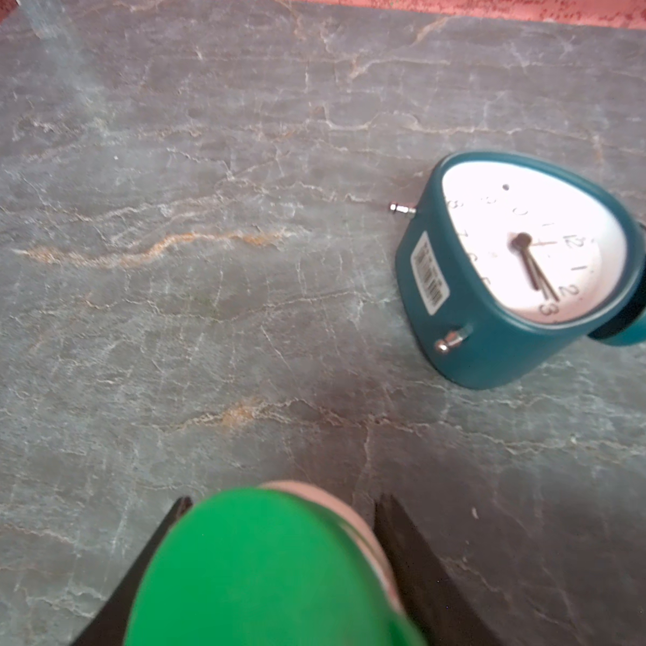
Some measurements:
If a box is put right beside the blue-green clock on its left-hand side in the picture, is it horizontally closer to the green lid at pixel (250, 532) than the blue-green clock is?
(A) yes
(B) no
A

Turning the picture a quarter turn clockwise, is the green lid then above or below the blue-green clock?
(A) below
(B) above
B

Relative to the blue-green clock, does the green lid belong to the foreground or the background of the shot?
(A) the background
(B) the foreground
B

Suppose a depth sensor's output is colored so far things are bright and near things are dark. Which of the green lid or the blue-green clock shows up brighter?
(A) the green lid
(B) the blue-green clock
B

